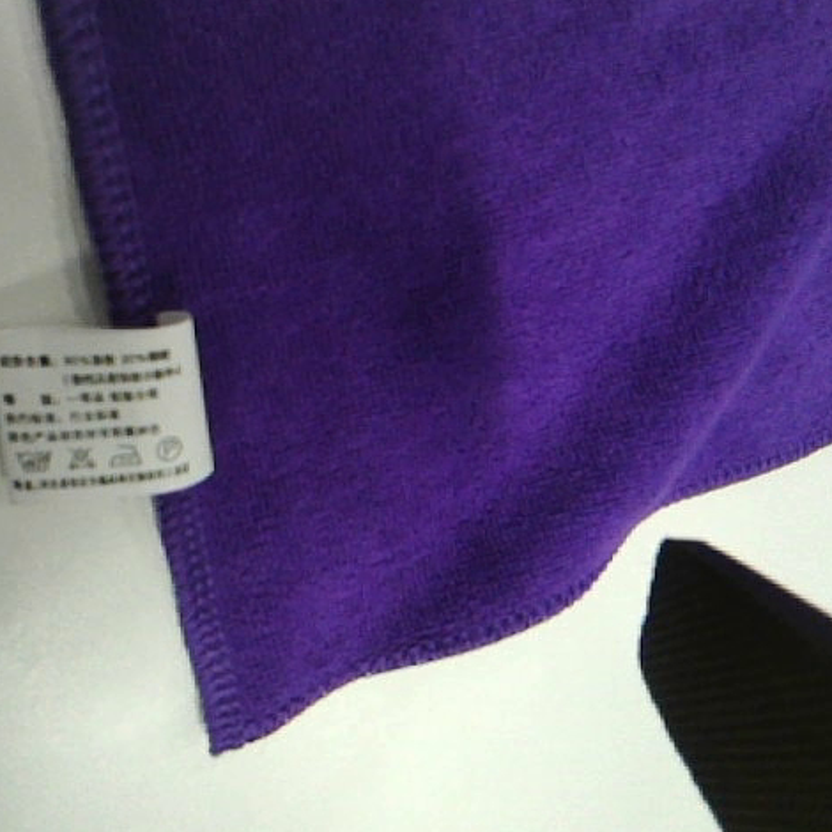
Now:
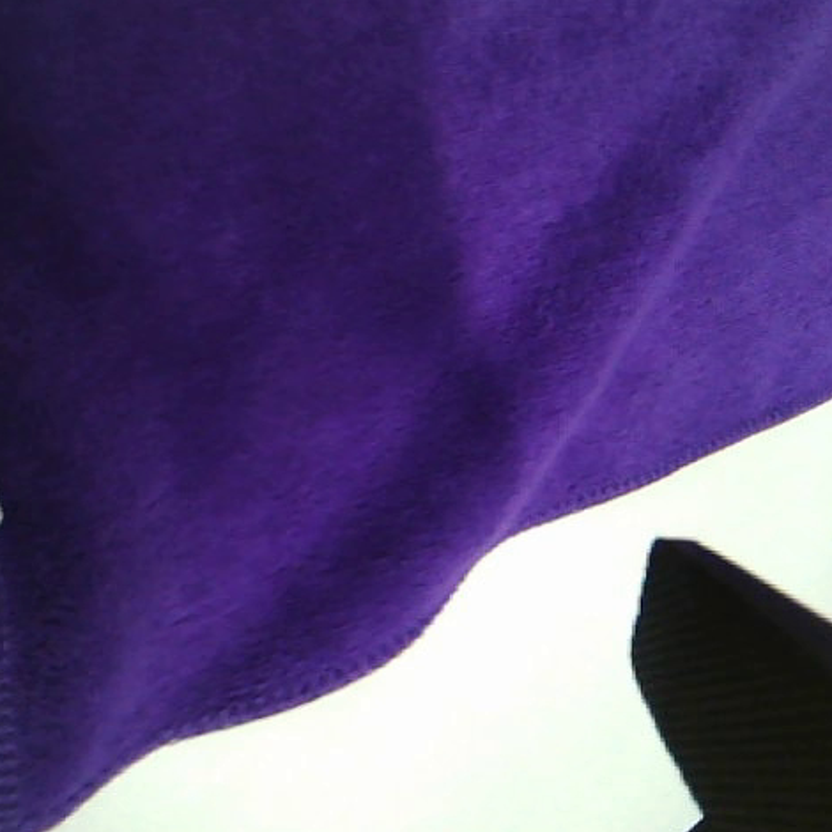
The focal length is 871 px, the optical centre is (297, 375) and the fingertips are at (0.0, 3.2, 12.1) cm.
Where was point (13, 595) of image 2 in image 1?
[212, 538]
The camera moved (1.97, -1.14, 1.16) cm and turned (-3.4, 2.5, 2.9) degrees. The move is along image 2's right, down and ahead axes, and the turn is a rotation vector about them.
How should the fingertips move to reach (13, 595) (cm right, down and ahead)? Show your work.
In image 1: (212, 538)
Lens distortion: small
Without the rotation = (212, 538) rotated by (3.4, -2.5, -2.9) degrees = (181, 491)
Disparity in x = 181 - 13 = 168 px
Pixels from centre = 181 - 297 = -116 px
Depth = (focal length · move right - pixels from centre · move ahead) / disparity = (871 · 1.97 - (-116) · 1.16) / 168 = (1715.87 - (-134.56)) / 168 = 1850.43 / 168 = 11.0 cm
Right of the camera = (x - centre x) · depth / focal length = (13 - 297) · 11.0 / 871 = -3.6 cm
Down from the camera = (y - centre y) · depth / focal length = (595 - 375) · 11.0 / 871 = 2.8 cm
Offset = (right, down, depth) - fingertips = (-3.6, 2.8, 11.0) - (0.0, 3.2, 12.1) = (-3.6, -0.4, -1.1) cm
Is that point where the fingertips would close? maybe
